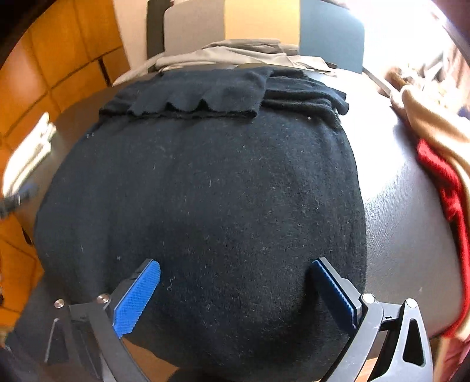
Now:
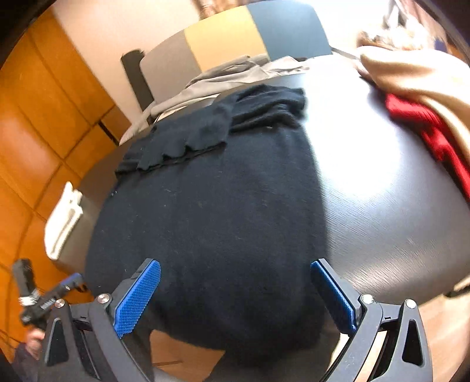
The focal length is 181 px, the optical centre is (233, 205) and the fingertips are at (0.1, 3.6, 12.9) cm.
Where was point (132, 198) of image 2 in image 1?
[111, 146]
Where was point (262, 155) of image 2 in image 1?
[297, 145]
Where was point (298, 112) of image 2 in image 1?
[337, 115]
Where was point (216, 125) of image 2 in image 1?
[245, 90]
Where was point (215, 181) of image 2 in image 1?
[232, 155]
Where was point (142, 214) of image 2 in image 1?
[121, 169]
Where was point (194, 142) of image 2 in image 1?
[212, 100]
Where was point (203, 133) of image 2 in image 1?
[226, 94]
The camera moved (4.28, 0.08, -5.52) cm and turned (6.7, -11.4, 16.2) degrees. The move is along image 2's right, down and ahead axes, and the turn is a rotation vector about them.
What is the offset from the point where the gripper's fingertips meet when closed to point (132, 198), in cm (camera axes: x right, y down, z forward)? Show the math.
Same point in image 1: (111, 146)
Lens distortion: too large to triangulate
Depth ≈ 27.0 cm
Right of the camera ≈ -17.1 cm
Down from the camera ≈ -1.2 cm
Offset = (right, down, depth) - fingertips = (-17.1, -1.2, 27.0) - (0.1, 3.6, 12.9) = (-17.2, -4.8, 14.1) cm
Between the fingers? no
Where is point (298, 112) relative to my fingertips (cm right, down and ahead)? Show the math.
Same point in image 1: (337, 115)
Lens distortion: too large to triangulate
Depth ≈ 25.5 cm
Right of the camera ≈ 10.6 cm
Down from the camera ≈ -15.4 cm
Offset = (right, down, depth) - fingertips = (10.6, -15.4, 25.5) - (0.1, 3.6, 12.9) = (10.5, -19.0, 12.6) cm
Between the fingers? no
